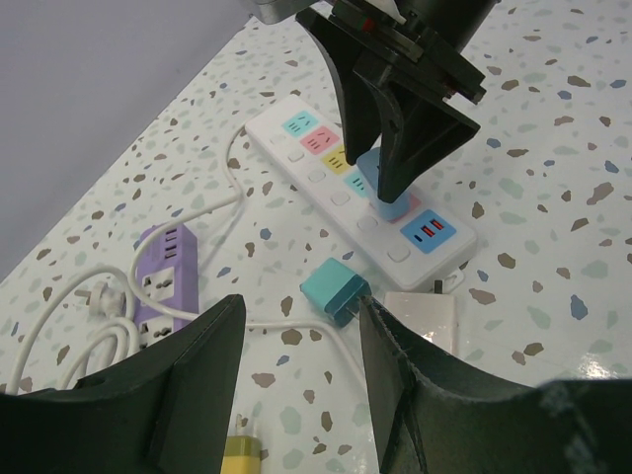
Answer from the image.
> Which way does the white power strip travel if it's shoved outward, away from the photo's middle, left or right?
right
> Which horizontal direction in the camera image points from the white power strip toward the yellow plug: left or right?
left
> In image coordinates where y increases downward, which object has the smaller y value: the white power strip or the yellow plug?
the white power strip
